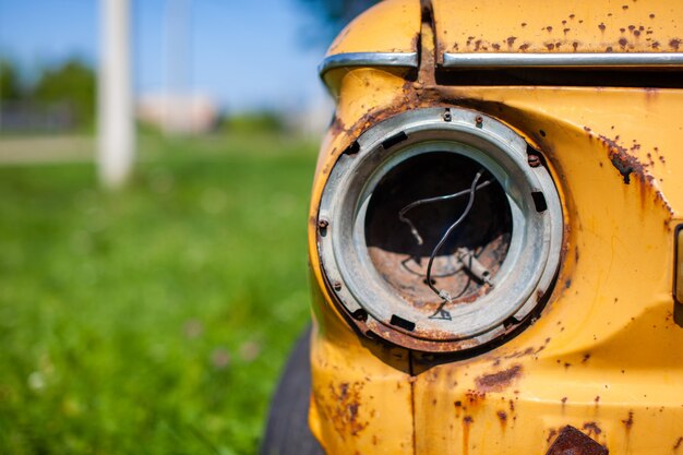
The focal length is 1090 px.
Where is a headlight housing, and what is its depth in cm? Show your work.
Location: (419, 215)
Opposite edges: (325, 274), (554, 187)
Size in the image = √((554 − 325)² + (274 − 187)²) = 245 px
Real size ≈ 20.2 cm
Distance = focal length × real size ÷ size in the image = 1090 × 20.2 ÷ 245 = 89.9 cm
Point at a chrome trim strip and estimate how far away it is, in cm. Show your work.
Location: (368, 60)
Opposite edges: (318, 67), (417, 58)
Size in the image = √((417 − 318)² + (67 − 58)²) = 99 px
Real size ≈ 8.3 cm
Distance = focal length × real size ÷ size in the image = 1090 × 8.3 ÷ 99 = 91.4 cm
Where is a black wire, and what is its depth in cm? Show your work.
Location: (451, 231)
Opposite edges: (430, 288), (479, 169)
Size in the image = √((479 − 430)² + (288 − 169)²) = 129 px
Real size ≈ 10.6 cm
Distance = focal length × real size ÷ size in the image = 1090 × 10.6 ÷ 129 = 89.6 cm
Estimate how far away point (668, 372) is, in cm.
86.2
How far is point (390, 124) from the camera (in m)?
0.89
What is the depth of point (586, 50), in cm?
87.6
